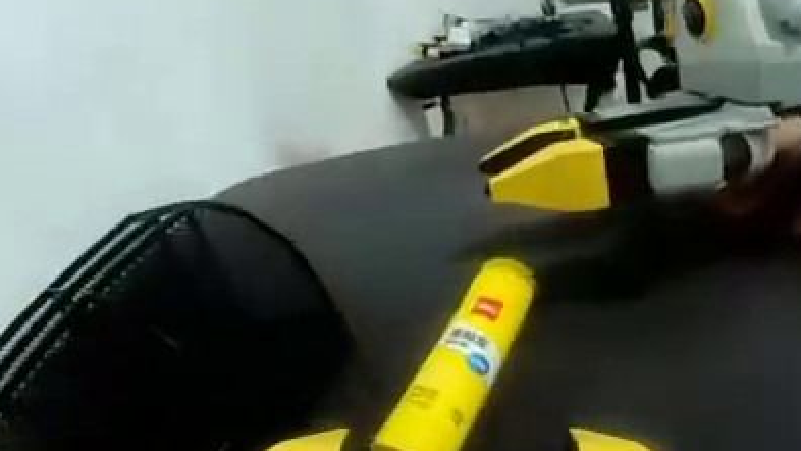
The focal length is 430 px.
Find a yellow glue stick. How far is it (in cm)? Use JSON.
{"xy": [422, 435], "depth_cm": 13.9}
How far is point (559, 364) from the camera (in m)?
0.182
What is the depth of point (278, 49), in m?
0.742
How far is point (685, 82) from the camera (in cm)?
20.5
